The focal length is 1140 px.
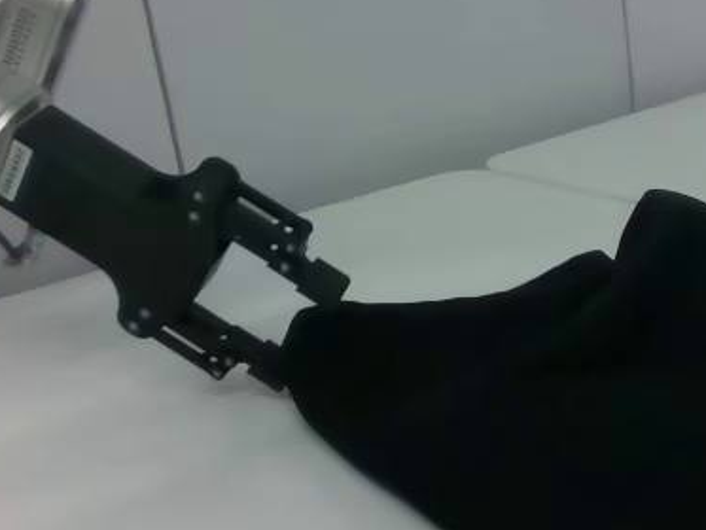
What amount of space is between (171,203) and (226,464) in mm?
107

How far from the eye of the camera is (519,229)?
0.685 meters

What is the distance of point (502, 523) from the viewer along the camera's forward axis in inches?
14.78

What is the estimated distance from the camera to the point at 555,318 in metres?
0.513

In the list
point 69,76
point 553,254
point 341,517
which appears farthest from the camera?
point 69,76

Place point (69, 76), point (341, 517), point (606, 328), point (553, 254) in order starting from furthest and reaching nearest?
point (69, 76)
point (553, 254)
point (606, 328)
point (341, 517)

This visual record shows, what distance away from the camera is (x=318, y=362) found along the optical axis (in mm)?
510

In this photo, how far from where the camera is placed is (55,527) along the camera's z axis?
43.5 cm

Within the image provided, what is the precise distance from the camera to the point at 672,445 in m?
0.402

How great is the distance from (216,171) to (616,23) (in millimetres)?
561

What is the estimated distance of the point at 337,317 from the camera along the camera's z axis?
0.535m

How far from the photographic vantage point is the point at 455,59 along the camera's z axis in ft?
2.915

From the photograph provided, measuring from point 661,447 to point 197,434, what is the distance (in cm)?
19.4

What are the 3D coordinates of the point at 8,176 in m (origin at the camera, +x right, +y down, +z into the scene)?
(-0.141, -0.036, 0.475)

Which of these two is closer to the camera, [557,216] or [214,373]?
[214,373]

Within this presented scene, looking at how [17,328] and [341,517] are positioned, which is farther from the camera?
[17,328]

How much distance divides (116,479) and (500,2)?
1.832 ft

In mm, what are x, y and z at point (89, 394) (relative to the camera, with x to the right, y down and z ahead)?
(-124, 61, 552)

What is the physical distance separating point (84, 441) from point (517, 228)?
11.85 inches

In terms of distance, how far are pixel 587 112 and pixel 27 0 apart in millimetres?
545

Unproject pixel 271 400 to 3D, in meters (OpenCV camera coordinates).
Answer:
(-0.036, 0.059, 0.509)

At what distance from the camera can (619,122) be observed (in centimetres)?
92.1

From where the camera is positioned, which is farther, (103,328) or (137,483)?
(103,328)
